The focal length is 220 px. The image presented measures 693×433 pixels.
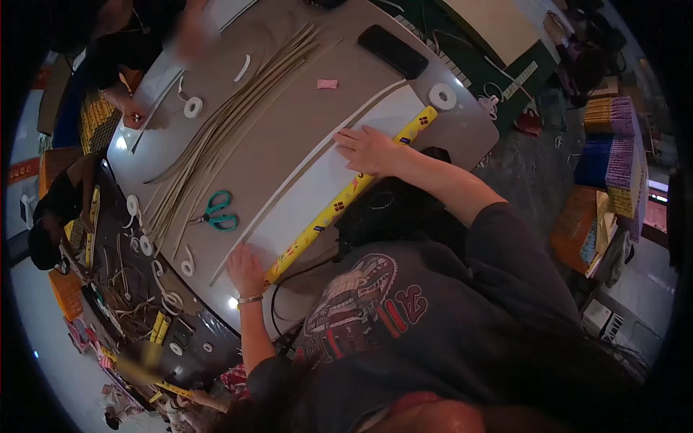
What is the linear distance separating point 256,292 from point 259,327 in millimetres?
92

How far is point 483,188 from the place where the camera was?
0.290m

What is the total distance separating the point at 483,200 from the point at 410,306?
20.3 cm

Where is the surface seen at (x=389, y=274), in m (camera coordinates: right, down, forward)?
(0.053, 0.070, 0.263)

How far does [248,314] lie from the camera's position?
42.4 centimetres

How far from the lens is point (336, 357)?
21.3 centimetres

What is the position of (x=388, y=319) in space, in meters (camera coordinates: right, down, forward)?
(0.044, 0.106, 0.210)

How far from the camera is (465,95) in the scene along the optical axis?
430 mm

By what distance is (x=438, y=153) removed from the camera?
0.447 meters

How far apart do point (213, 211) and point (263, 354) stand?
356 millimetres

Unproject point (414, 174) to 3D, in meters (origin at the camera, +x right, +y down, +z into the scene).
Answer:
(0.116, -0.073, 0.358)

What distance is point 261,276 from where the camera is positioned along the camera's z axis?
1.611 feet

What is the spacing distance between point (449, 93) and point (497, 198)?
30.4 centimetres

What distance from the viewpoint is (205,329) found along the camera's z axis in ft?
1.903

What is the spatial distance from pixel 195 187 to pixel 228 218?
13.3 cm

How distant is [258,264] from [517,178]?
1.563m

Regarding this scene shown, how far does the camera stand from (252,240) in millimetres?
503

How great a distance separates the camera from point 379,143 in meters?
0.378
